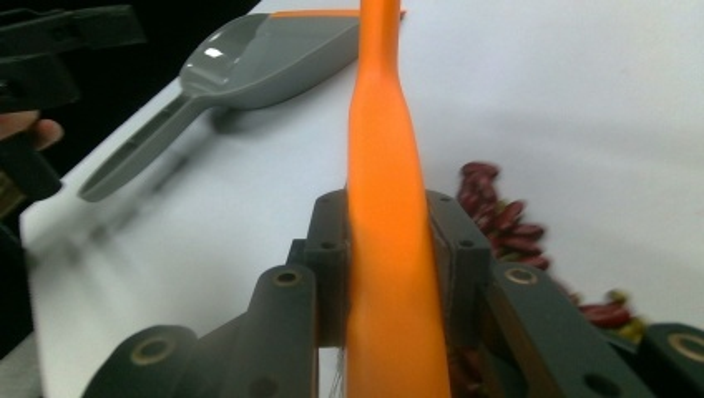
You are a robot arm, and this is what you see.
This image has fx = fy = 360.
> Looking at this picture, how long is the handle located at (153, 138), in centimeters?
9.7cm
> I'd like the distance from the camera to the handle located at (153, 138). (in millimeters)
250mm
